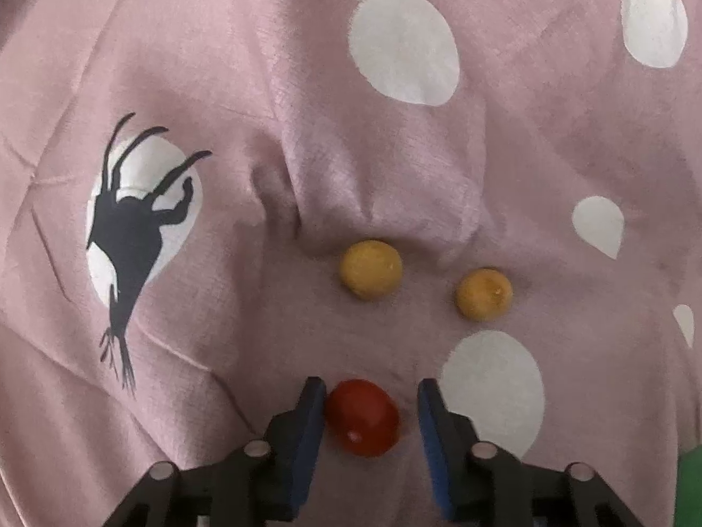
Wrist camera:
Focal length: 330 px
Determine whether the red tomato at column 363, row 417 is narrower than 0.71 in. No
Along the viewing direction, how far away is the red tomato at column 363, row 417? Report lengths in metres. 0.110 m
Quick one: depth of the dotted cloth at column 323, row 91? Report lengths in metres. 0.104 m
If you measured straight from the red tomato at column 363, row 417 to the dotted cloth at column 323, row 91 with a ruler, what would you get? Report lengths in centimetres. 12.2 cm
